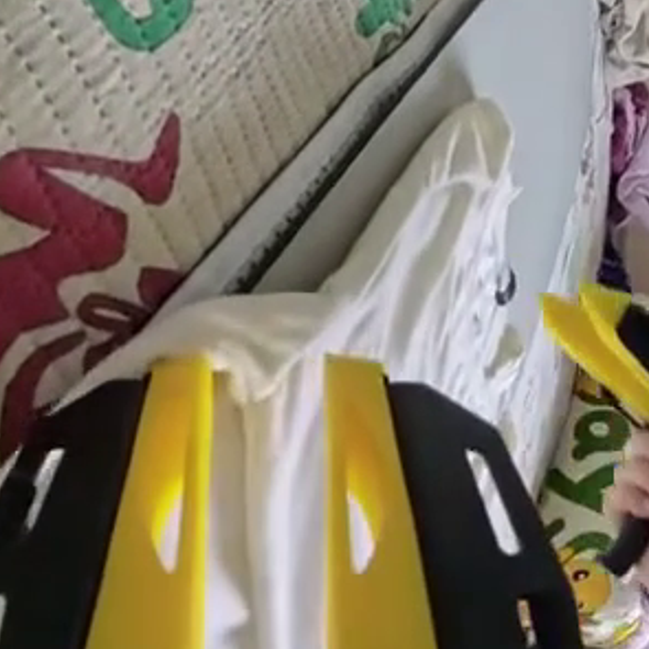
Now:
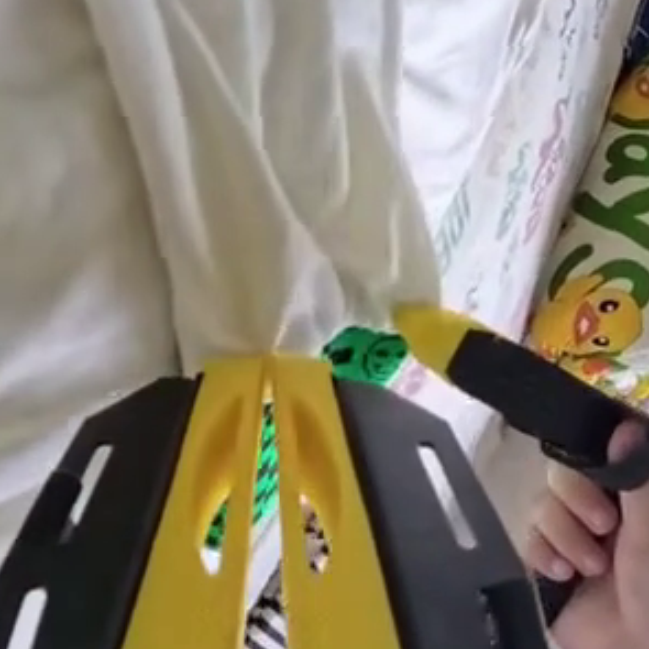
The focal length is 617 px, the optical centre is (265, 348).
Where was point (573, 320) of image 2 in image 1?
hidden
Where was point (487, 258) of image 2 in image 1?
hidden
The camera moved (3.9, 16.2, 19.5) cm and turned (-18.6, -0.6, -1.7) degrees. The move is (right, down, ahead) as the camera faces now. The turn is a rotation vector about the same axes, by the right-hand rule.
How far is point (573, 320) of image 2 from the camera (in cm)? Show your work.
In image 1: hidden, so can't triangulate
Estimated depth ≈ 95.8 cm
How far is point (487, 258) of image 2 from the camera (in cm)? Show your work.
In image 1: hidden, so can't triangulate
Estimated depth ≈ 52.0 cm
